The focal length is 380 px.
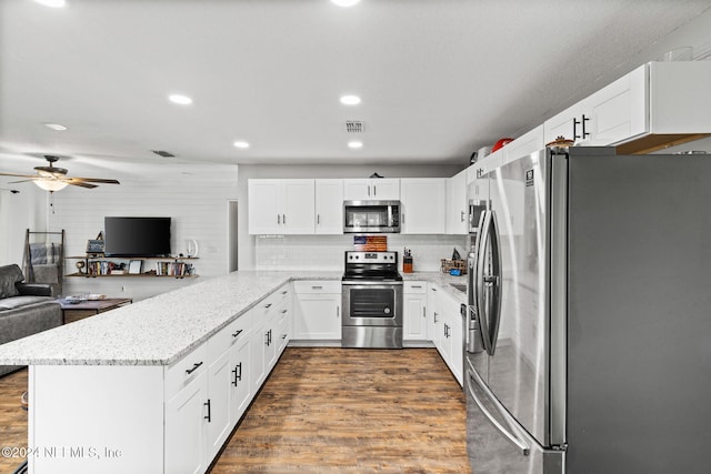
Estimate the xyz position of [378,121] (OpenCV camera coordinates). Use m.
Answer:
(0.19, -0.97, 3.15)

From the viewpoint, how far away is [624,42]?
1858mm

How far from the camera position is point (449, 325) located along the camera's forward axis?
364cm

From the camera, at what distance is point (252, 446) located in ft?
8.06

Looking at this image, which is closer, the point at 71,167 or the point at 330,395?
the point at 330,395

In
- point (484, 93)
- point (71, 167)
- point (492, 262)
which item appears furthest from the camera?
point (71, 167)

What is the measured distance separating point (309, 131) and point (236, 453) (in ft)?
8.54

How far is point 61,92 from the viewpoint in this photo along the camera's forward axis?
255 centimetres

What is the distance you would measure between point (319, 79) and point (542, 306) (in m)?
1.76

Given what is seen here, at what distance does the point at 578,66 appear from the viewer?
2115 millimetres

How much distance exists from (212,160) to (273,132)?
6.23ft

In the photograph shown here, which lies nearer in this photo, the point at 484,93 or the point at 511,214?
the point at 511,214

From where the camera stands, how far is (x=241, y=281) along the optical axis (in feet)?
13.3

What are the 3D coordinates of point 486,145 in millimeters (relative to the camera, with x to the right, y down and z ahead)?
(1415, -988, 4086)

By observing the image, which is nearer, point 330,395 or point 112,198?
point 330,395

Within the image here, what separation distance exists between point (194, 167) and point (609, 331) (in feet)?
18.5

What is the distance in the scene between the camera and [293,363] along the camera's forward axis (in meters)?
4.05

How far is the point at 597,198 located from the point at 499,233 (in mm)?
424

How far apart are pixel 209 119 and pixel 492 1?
2405 millimetres

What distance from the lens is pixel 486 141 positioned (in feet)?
12.7

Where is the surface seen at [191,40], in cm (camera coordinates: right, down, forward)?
(-80, -95, 183)

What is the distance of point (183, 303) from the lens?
2.76 metres

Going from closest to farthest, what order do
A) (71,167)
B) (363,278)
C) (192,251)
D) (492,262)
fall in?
1. (492,262)
2. (363,278)
3. (71,167)
4. (192,251)
